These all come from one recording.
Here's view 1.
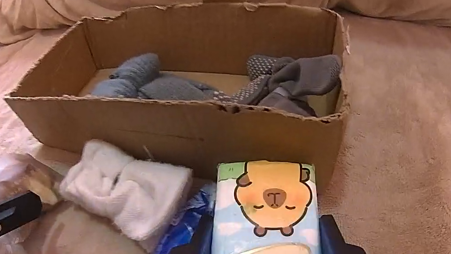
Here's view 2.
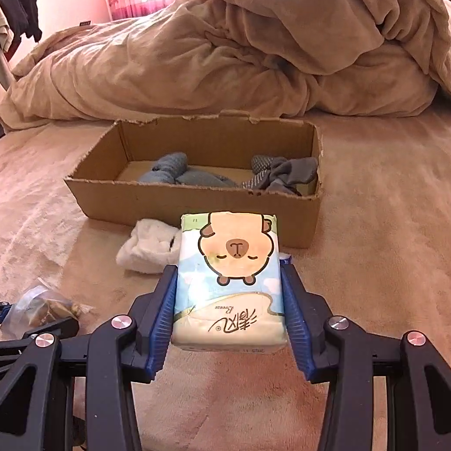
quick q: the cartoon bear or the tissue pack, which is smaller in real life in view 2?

the cartoon bear

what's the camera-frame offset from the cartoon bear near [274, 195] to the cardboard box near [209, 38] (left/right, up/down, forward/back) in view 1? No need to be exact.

left 52 millimeters, then up 115 millimeters, then forward 102 millimeters

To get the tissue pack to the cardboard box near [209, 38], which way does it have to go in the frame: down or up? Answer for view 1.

up

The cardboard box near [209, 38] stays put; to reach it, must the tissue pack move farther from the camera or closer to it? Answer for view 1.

farther

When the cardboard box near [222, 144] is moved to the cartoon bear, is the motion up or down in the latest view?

down

